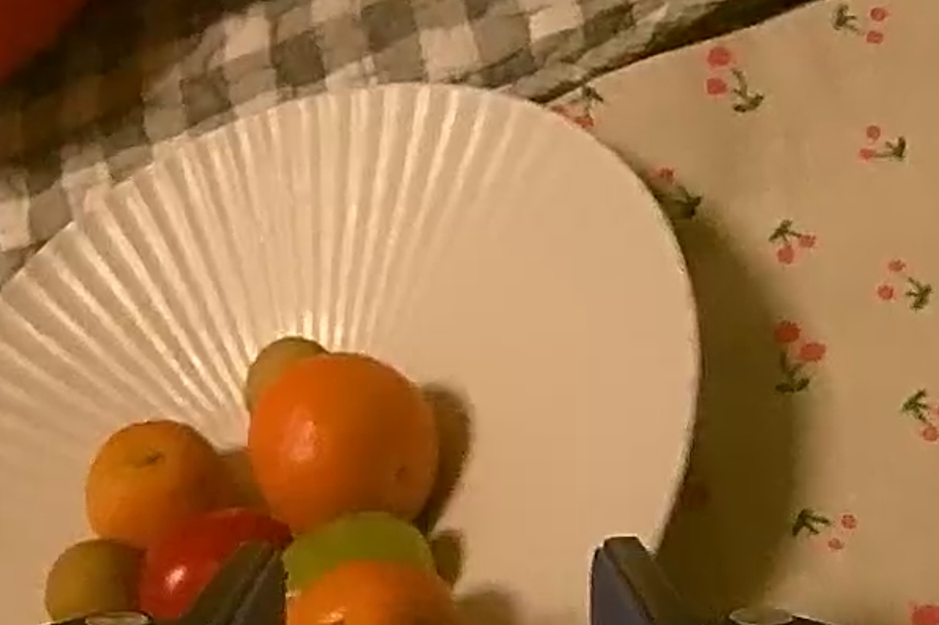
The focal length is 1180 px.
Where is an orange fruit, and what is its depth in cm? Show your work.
Location: (344, 431)
Edges: (248, 451), (438, 427)
Span in pixels = √((438 - 248)² + (451 - 427)²) = 192 px
True span ≈ 4.1 cm
Distance = focal length · true span / span in pixels = 1180 · 4.1 / 192 = 25.2 cm
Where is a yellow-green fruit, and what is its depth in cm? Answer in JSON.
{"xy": [100, 573], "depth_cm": 24.7}
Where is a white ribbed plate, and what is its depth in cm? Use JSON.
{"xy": [441, 231], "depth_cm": 28.7}
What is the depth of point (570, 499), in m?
0.22
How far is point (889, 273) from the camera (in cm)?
25.5
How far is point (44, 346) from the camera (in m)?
0.32
